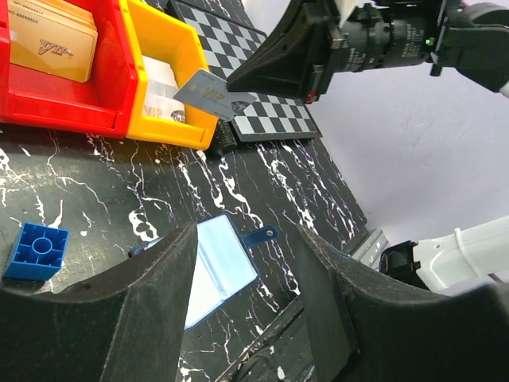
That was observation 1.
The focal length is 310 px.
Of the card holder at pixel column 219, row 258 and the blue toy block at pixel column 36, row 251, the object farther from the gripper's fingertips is the card holder.
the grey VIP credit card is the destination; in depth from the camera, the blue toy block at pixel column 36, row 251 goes farther
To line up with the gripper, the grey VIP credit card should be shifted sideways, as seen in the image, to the right.
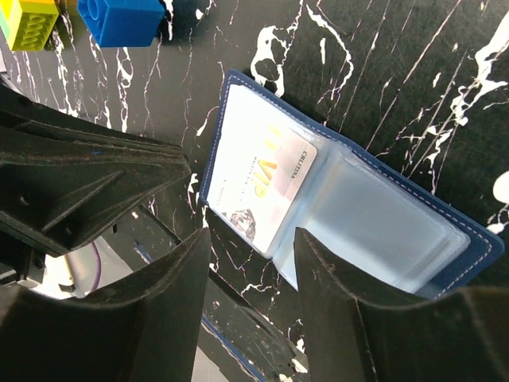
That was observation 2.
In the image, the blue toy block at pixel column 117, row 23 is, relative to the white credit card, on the left.
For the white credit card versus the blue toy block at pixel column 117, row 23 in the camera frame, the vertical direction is down.
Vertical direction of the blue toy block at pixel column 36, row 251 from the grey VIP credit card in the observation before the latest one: down
